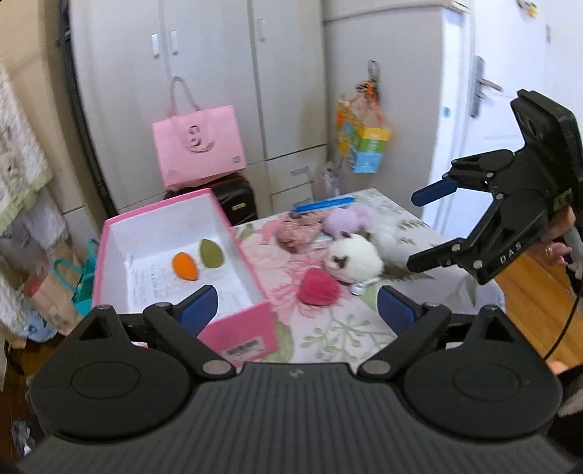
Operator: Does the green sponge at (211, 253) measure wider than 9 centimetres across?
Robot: No
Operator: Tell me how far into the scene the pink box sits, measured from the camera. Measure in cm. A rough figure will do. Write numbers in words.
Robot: Twenty-seven centimetres
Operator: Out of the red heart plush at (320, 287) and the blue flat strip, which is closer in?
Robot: The red heart plush
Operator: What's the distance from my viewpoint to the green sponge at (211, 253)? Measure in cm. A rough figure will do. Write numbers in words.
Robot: Forty-four centimetres
